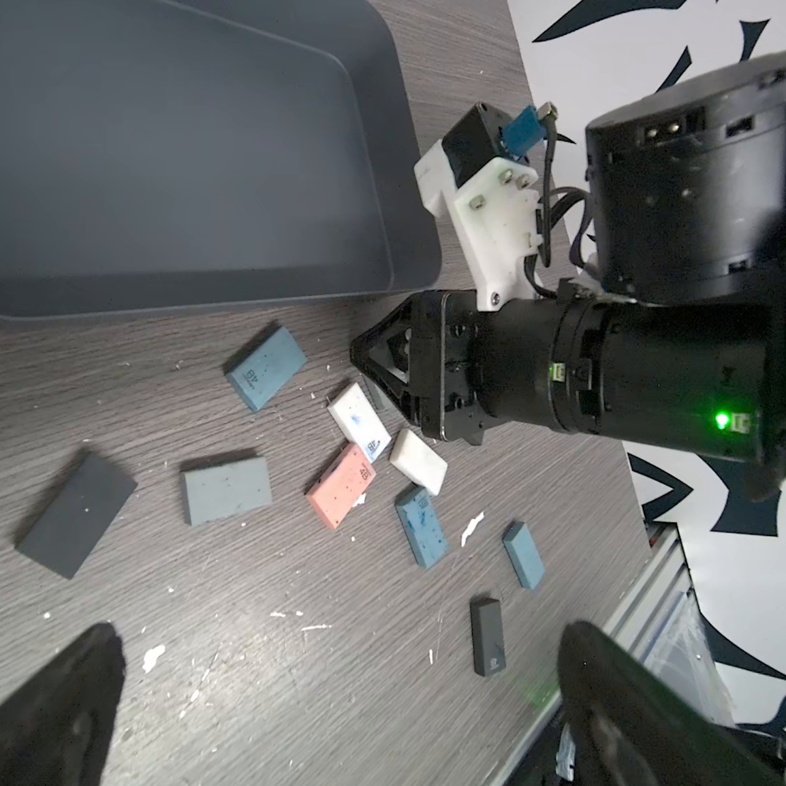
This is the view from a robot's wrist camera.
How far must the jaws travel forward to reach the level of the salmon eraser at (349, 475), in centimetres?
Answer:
16.8
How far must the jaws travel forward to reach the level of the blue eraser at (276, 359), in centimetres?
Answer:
18.1
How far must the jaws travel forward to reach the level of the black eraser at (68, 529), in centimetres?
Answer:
8.4
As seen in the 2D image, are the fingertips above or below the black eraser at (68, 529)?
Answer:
below
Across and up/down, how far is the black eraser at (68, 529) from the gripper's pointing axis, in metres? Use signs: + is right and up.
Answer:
(-0.111, -0.046)
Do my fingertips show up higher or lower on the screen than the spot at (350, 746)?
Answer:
higher
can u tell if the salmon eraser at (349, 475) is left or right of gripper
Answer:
right
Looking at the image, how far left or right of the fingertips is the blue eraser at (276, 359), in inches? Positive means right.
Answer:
-1.2
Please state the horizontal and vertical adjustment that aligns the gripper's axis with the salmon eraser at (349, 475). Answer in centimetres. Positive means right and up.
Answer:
(1.1, -8.1)
